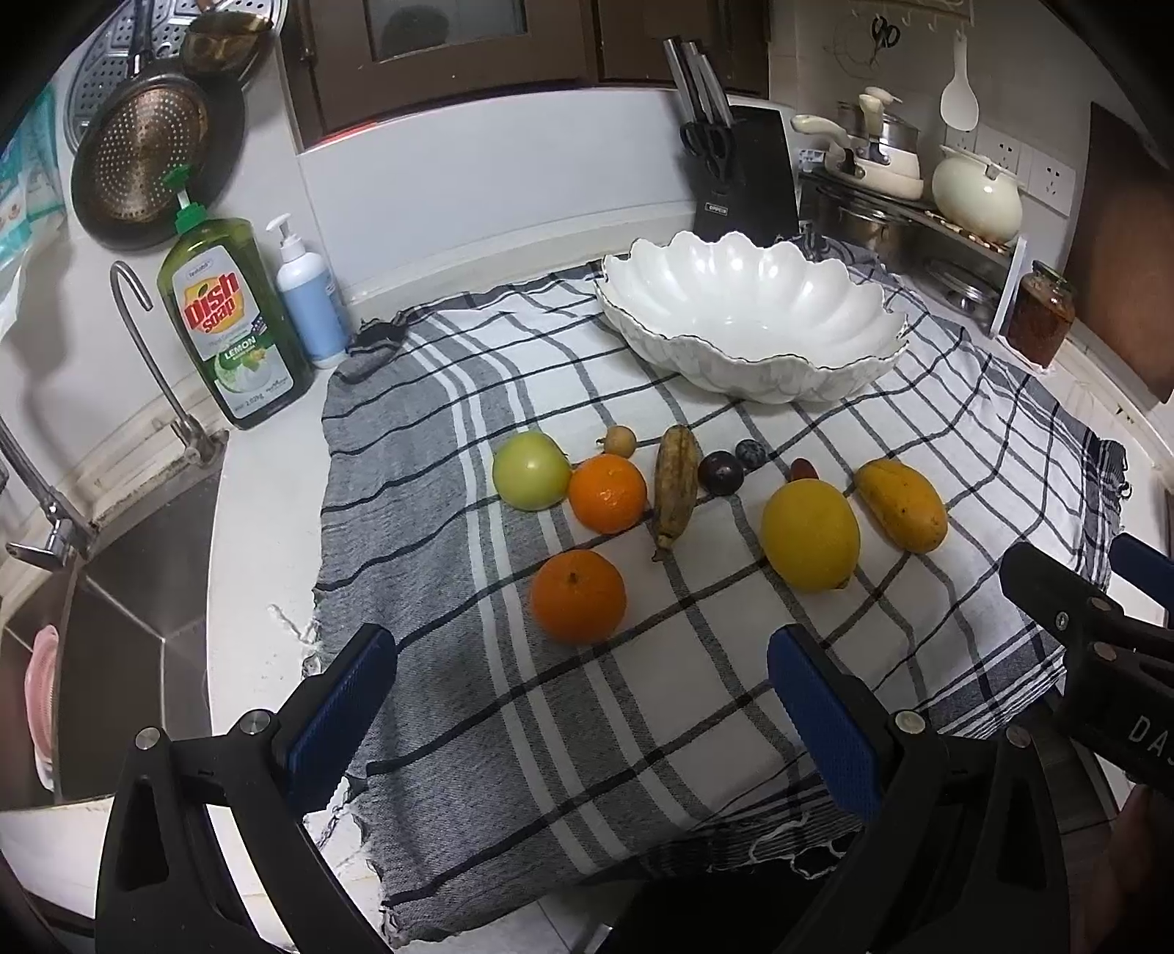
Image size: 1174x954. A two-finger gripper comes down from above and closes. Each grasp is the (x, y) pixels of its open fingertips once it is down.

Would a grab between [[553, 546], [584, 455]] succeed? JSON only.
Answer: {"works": true}

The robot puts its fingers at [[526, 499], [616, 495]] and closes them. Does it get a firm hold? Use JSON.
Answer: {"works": false, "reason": "too_narrow"}

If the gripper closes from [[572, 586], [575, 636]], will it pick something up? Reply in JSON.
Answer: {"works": false, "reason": "too_narrow"}

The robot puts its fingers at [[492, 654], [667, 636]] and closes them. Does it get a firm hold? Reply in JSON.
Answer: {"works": false, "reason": "slips"}

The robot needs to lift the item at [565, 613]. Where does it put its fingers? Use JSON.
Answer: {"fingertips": [[515, 622], [645, 597]]}

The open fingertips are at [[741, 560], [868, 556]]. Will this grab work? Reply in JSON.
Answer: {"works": true}

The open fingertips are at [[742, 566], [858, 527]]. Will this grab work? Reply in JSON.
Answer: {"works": true}

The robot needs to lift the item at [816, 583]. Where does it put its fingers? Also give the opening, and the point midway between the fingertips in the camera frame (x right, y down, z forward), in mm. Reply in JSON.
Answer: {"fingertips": [[743, 514], [865, 585]], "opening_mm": 82, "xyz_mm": [122, 28, 225]}

